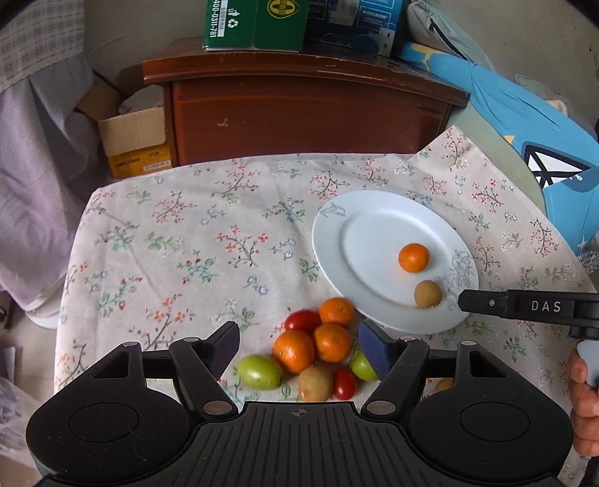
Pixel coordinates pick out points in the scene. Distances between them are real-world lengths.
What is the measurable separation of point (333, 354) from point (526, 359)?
244 millimetres

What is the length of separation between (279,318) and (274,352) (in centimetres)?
4.2

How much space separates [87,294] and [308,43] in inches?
20.69

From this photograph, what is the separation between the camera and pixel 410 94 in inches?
13.85

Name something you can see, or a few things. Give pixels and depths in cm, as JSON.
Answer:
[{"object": "plate", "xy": [337, 239], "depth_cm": 29.8}, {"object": "brown fruit", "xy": [315, 381], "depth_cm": 18.6}, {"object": "wooden cabinet", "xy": [307, 116], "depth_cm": 35.1}, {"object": "tablecloth", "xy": [195, 239], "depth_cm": 28.4}]

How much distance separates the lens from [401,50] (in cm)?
47.6

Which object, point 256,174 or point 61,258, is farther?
point 61,258

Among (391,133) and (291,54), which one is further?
(391,133)

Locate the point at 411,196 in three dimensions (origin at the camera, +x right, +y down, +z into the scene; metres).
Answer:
(0.163, -0.092, 0.380)

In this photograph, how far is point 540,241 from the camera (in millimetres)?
291

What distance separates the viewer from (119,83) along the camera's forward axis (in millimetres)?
495

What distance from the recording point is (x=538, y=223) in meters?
0.288

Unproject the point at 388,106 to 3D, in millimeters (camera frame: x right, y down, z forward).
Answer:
(134, -232, 366)

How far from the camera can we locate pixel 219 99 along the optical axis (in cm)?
29.5

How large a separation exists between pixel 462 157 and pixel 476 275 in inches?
9.13

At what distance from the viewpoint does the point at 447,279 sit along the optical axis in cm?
29.1

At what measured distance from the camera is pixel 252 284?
0.259m
